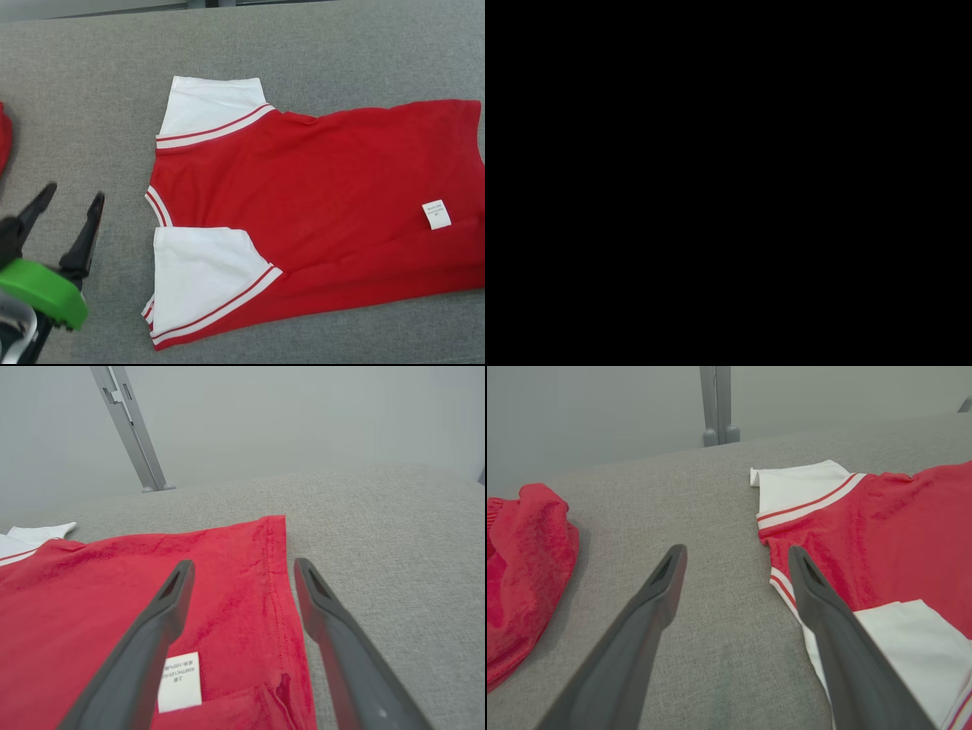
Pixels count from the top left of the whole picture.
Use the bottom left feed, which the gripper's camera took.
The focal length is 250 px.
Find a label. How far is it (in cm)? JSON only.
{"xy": [179, 682], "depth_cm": 15.4}
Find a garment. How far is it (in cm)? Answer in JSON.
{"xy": [88, 608], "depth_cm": 21.5}
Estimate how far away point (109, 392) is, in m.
0.589
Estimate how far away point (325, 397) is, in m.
0.585
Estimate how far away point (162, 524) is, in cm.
31.2
